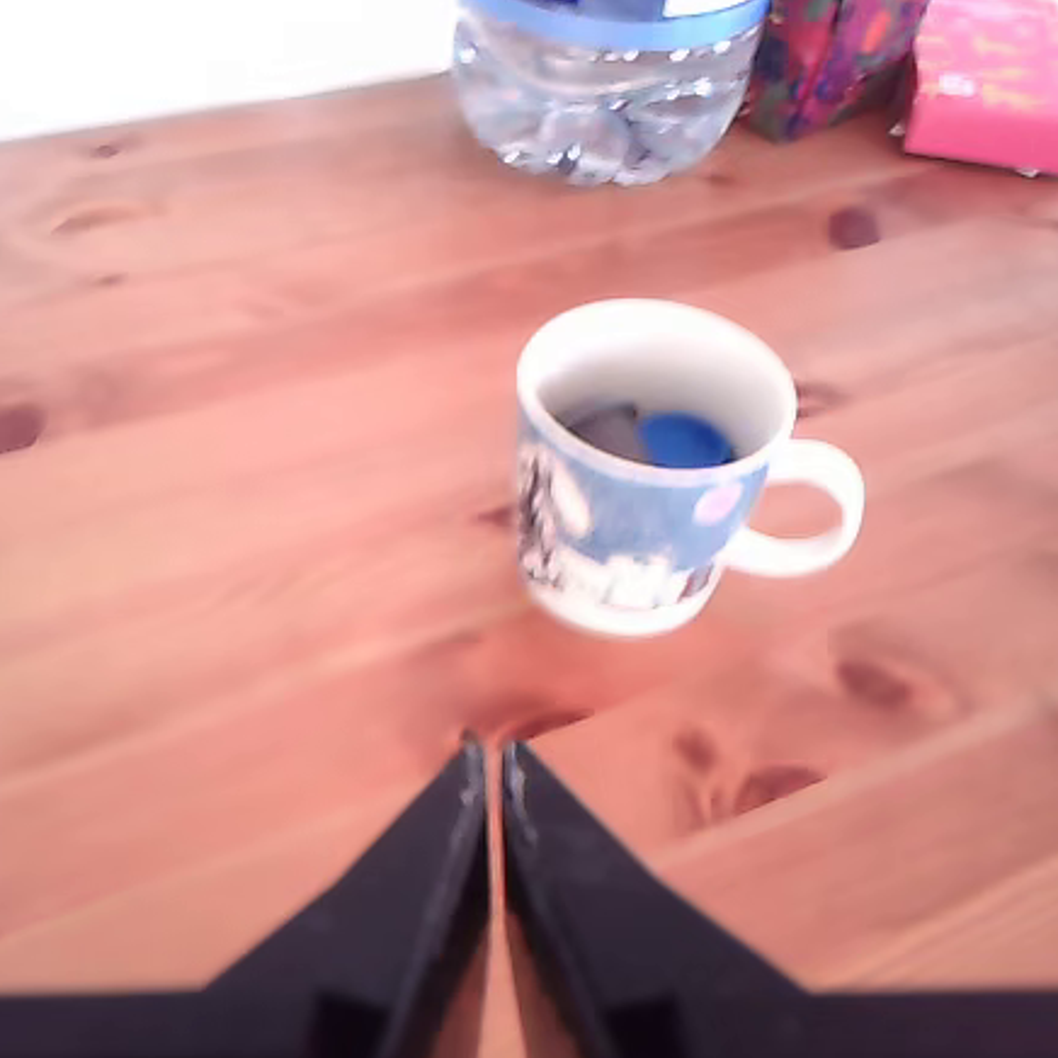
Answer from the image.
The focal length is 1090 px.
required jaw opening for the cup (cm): 10
